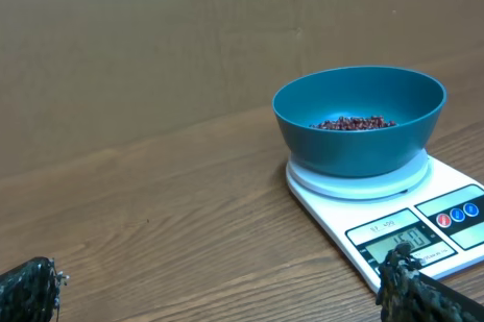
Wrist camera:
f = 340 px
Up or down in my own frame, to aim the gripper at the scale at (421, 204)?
down
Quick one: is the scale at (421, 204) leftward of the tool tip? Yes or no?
no
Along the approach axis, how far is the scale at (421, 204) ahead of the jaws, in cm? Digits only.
18.6
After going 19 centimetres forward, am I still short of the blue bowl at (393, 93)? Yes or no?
yes
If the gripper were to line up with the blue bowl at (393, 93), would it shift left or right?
right
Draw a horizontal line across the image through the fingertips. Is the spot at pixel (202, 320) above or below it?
below
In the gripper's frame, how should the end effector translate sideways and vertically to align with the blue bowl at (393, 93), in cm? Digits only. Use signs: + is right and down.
19.8, 3.3
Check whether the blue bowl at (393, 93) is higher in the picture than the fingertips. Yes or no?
yes
